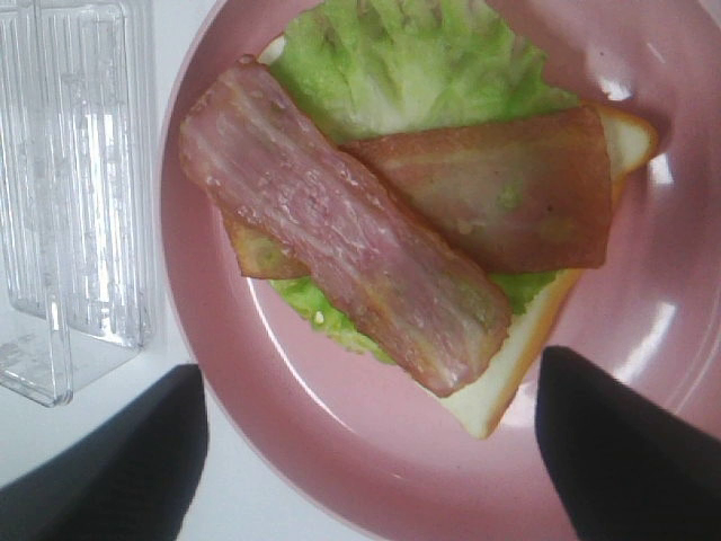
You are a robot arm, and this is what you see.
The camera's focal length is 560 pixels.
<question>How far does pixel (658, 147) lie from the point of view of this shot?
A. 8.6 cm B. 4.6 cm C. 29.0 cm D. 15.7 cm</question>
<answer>D</answer>
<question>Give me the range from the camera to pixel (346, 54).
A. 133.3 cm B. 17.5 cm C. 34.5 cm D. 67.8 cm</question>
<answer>B</answer>
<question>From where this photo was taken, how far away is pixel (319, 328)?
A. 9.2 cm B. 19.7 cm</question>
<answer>B</answer>
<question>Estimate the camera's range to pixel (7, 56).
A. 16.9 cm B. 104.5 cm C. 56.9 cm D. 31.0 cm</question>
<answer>D</answer>
